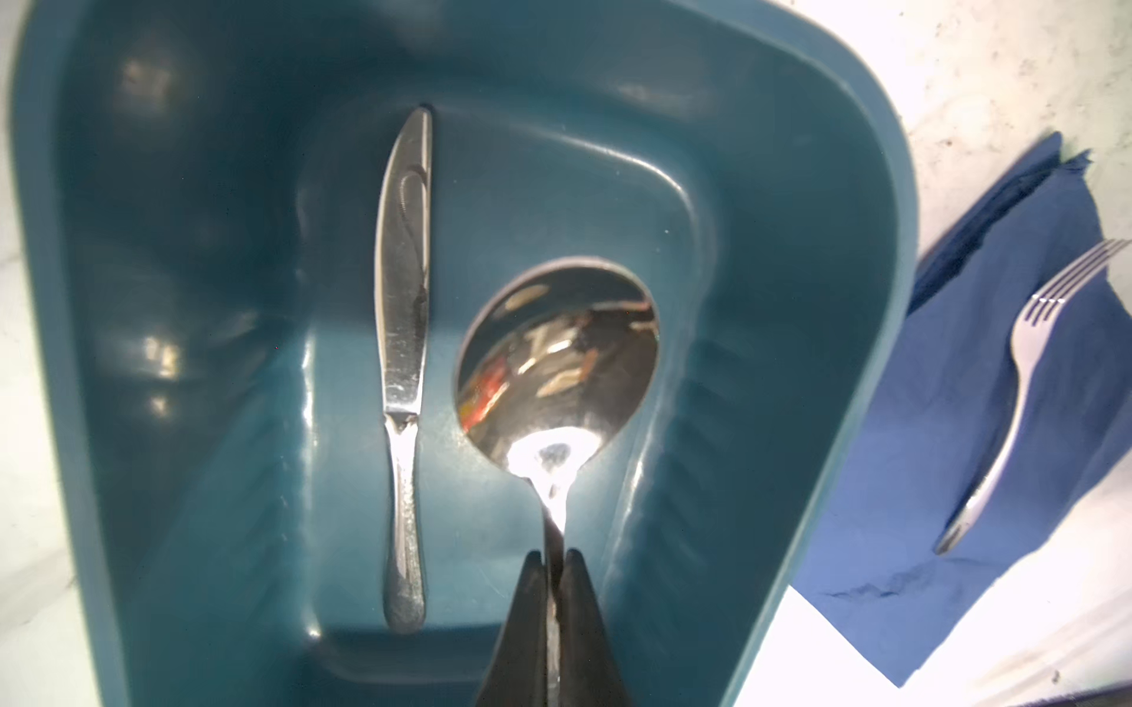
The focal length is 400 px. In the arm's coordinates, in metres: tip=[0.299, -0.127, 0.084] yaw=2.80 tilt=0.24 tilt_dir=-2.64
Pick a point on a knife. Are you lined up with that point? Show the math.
Knife: at (402, 210)
Where the gripper would land: (526, 436)
Offset right in the image ≈ -0.037 m
Offset up in the image ≈ 0.079 m
Image right, in the arm's axes = (cos(yaw), sin(yaw)) = (cos(2.80), sin(2.80)) = (-0.942, 0.335)
Image up, in the arm's axes = (-sin(yaw), cos(yaw)) = (-0.335, -0.942)
Move = offset right * image right + offset up * image up = -0.037 * (-0.942, 0.335) + 0.079 * (-0.335, -0.942) = (0.008, -0.087) m
New position = tip + move = (0.299, -0.127) + (0.008, -0.087) = (0.307, -0.214) m
Distance to move = sqrt(0.008^2 + (-0.087)^2) = 0.087 m
Lined up (within 0.02 m)? 0.087 >= 0.02, so no
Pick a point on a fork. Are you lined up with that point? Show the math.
Fork: at (1023, 344)
Where the gripper would land: (526, 436)
Offset right in the image ≈ 0.238 m
Offset up in the image ≈ 0.023 m
Image right, in the arm's axes = (cos(yaw), sin(yaw)) = (cos(2.80), sin(2.80)) = (-0.942, 0.335)
Image up, in the arm's axes = (-sin(yaw), cos(yaw)) = (-0.335, -0.942)
Move = offset right * image right + offset up * image up = 0.238 * (-0.942, 0.335) + 0.023 * (-0.335, -0.942) = (-0.232, 0.058) m
New position = tip + move = (0.299, -0.127) + (-0.232, 0.058) = (0.067, -0.069) m
Distance to move = sqrt((-0.232)^2 + 0.058^2) = 0.239 m
Lined up (within 0.02 m)? 0.239 >= 0.02, so no
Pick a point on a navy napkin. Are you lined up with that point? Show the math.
Navy napkin: at (894, 595)
Where the gripper would land: (526, 436)
Offset right in the image ≈ 0.207 m
Offset up in the image ≈ -0.114 m
Image right, in the arm's axes = (cos(yaw), sin(yaw)) = (cos(2.80), sin(2.80)) = (-0.942, 0.335)
Image up, in the arm's axes = (-sin(yaw), cos(yaw)) = (-0.335, -0.942)
Move = offset right * image right + offset up * image up = 0.207 * (-0.942, 0.335) + (-0.114) * (-0.335, -0.942) = (-0.157, 0.177) m
New position = tip + move = (0.299, -0.127) + (-0.157, 0.177) = (0.142, 0.050) m
Distance to move = sqrt((-0.157)^2 + 0.177^2) = 0.237 m
Lined up (within 0.02 m)? 0.237 >= 0.02, so no
